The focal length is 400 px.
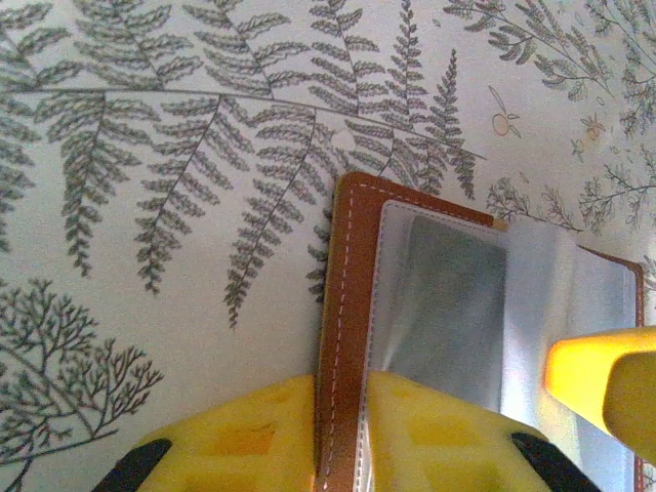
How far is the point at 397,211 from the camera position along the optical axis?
10.6cm

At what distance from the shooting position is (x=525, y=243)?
0.433ft

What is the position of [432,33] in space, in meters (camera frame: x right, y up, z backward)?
(0.032, 0.068, -0.126)

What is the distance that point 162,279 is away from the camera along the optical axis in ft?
0.266

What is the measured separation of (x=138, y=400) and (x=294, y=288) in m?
0.040

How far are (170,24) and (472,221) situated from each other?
94mm

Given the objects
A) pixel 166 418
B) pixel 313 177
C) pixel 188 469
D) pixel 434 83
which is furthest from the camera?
pixel 434 83

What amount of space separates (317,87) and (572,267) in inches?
4.41

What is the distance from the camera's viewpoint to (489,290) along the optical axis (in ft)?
0.397

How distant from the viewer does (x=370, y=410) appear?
80 millimetres

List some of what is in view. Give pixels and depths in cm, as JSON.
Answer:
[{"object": "card holder", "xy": [345, 308], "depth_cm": 9.5}, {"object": "desk", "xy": [154, 205], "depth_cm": 8.1}]

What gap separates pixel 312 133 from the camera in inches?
3.98

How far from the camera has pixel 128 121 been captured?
0.261 feet

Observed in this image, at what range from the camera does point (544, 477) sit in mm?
53

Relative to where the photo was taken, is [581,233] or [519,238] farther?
[581,233]

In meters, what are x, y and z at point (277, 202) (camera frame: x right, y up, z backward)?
(-0.013, 0.010, -0.095)

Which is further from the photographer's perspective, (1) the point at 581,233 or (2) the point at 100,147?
(1) the point at 581,233

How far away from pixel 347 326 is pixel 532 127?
0.111 m
